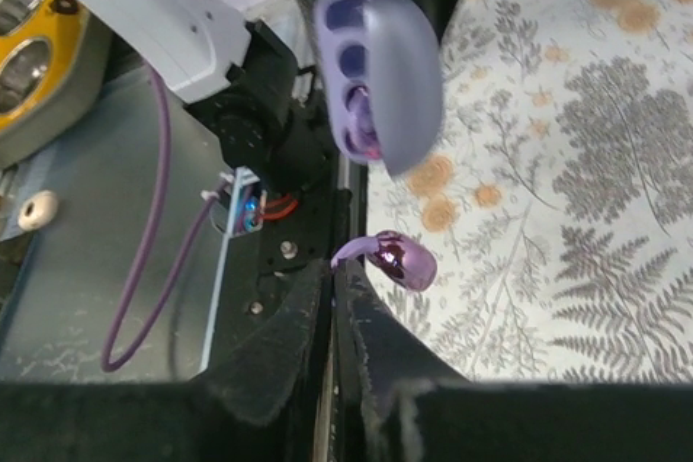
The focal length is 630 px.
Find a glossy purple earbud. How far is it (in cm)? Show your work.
Pixel: (390, 249)
Edges: (347, 243), (436, 271)
Span in the image = sqrt((436 - 347)^2 + (271 - 243)^2) = 93 px
True span: about 2.3 cm
Depth = focal length * true span / span in the image = 630 * 2.3 / 93 = 15.6 cm
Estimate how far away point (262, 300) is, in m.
0.52
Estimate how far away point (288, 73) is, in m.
0.49
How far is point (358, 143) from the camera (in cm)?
22.3
